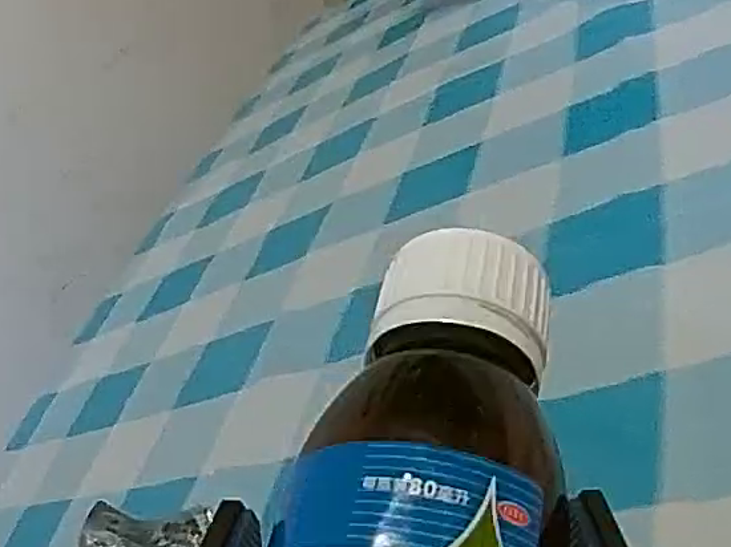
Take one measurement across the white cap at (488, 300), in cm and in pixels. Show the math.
Actual span ≈ 2.9 cm
Edge pixels: (385, 278), (548, 314)
Apparent span = √((548 - 385)² + (314 - 278)²) = 167 px
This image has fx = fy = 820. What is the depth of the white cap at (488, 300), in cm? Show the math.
Depth = focal length × actual span / apparent span = 820 × 2.9 / 167 = 14.2 cm
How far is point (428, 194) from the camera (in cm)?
46.3
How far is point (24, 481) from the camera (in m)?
0.49
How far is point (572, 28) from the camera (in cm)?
53.4
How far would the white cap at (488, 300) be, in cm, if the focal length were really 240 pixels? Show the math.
Depth = focal length × actual span / apparent span = 240 × 2.9 / 167 = 4.2 cm
